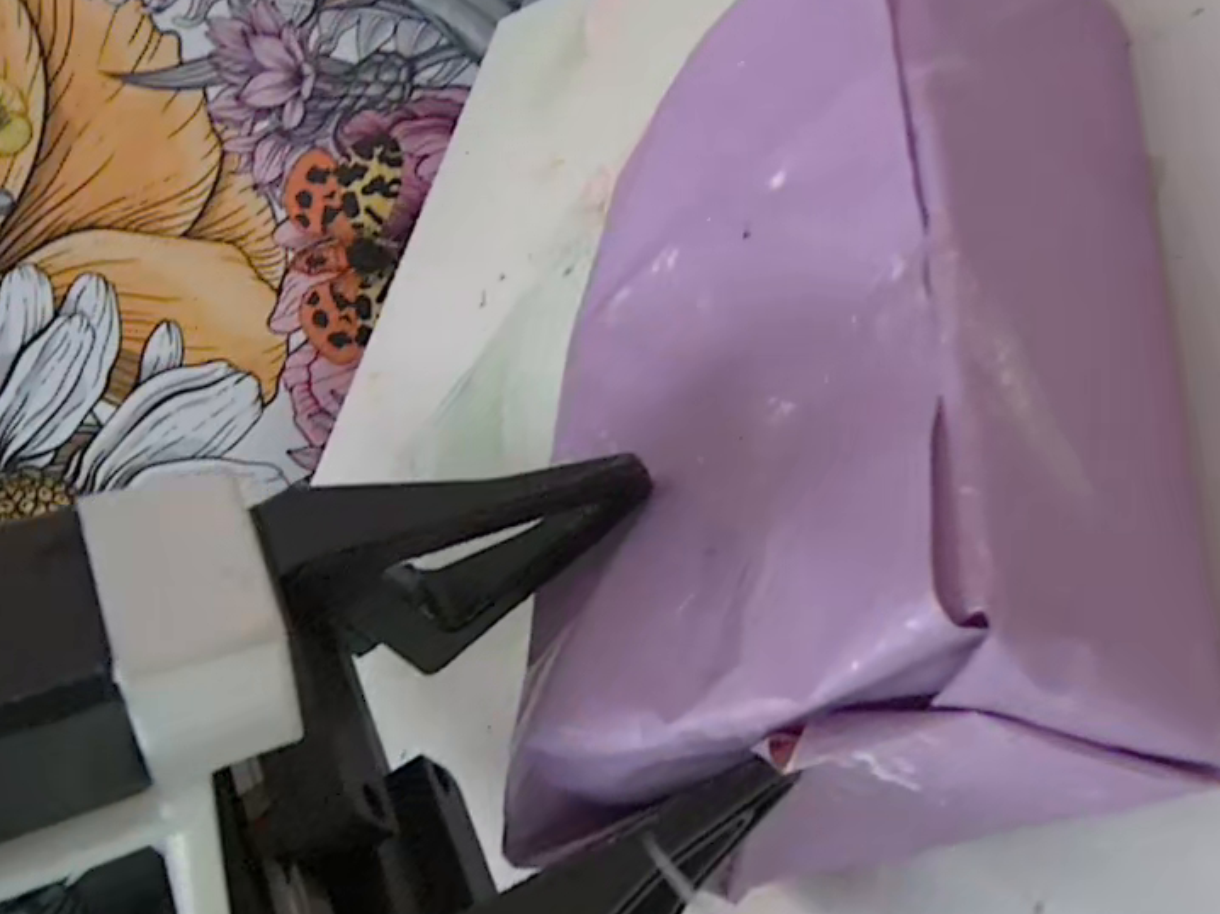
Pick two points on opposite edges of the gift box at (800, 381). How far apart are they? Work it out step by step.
Physical size ≈ 15.3 cm
Edge pixels: (558, 418), (1171, 327)
Size in the image = sqrt((1171 - 558)^2 + (418 - 327)^2) = 620 px
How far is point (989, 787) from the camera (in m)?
0.219
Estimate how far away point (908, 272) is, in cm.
21.5
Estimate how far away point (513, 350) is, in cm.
56.3
